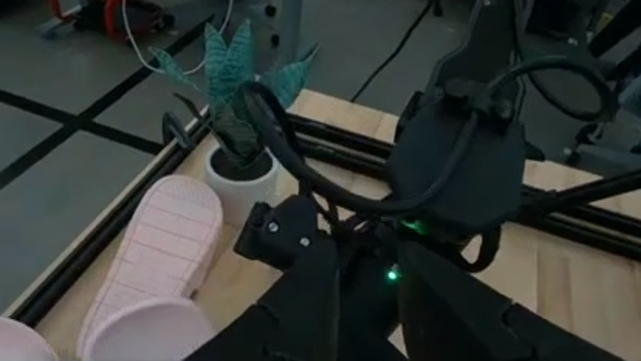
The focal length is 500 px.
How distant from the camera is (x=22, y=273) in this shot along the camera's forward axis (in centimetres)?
156.8

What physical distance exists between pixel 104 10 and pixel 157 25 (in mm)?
287

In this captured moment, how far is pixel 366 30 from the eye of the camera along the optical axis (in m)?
3.161

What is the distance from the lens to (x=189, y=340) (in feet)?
1.161

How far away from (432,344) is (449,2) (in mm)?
3971

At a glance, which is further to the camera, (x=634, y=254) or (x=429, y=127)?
(x=634, y=254)

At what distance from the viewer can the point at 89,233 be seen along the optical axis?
24.12 inches

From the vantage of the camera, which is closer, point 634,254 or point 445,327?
point 445,327

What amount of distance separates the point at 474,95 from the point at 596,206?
25.09 inches

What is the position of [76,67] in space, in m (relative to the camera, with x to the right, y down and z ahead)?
(-1.215, -0.563, 2.491)

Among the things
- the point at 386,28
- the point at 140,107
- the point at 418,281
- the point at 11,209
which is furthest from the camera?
the point at 386,28

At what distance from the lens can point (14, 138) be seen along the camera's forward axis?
6.723ft

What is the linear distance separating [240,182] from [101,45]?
2.410 metres

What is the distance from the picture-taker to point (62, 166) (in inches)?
76.95

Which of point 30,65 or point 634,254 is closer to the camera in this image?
point 634,254

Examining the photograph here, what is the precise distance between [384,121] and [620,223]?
40.9 cm

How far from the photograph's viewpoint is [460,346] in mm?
70

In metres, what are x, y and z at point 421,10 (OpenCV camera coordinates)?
(0.712, -1.196, 3.515)

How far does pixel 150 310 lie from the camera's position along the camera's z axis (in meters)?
0.356

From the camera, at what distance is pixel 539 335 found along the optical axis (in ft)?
0.212

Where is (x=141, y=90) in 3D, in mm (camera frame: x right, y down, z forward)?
(-857, -430, 2403)

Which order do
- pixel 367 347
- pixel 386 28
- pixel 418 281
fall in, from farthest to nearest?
pixel 386 28, pixel 367 347, pixel 418 281

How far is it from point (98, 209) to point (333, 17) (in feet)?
6.647
